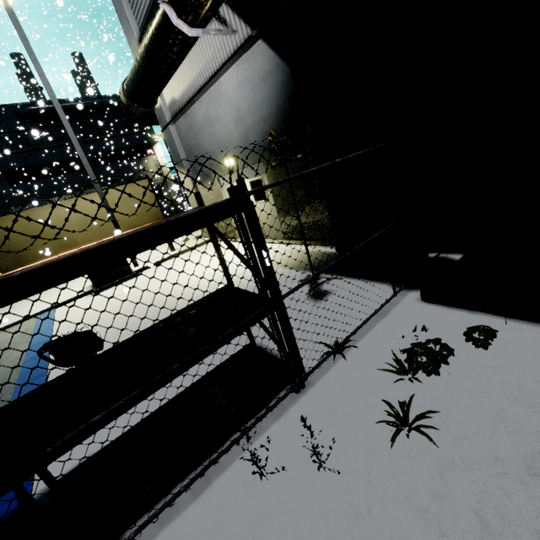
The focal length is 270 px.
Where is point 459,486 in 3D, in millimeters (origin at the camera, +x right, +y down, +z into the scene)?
(1259, 1439, 1795)

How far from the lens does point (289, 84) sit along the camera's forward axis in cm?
612

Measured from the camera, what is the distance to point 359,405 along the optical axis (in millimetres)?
2561

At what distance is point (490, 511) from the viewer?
164 cm

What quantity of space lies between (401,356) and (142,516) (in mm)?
2796

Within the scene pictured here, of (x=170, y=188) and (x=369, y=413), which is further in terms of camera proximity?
(x=170, y=188)

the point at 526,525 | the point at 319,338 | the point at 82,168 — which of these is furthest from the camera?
the point at 82,168

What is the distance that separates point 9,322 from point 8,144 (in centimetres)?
2864

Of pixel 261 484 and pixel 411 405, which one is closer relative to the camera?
pixel 261 484

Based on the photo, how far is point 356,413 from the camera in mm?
2490

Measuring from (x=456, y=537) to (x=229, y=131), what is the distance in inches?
372

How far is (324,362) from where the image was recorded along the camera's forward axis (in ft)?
10.5

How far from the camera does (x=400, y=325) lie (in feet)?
11.2

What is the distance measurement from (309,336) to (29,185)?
36.3 metres

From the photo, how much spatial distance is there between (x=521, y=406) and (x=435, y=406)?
61 cm

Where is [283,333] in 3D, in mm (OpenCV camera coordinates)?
(139, 637, 2701)

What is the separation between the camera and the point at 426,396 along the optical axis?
244 cm

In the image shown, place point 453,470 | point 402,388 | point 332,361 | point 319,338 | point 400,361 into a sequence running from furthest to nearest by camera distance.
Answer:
1. point 319,338
2. point 332,361
3. point 400,361
4. point 402,388
5. point 453,470

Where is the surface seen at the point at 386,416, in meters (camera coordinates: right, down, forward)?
(1.02, 1.29, 2.38)

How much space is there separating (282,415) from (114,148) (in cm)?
3804

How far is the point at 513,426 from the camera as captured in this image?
2.02m

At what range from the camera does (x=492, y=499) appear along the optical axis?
1.69 m

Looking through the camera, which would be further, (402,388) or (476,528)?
(402,388)
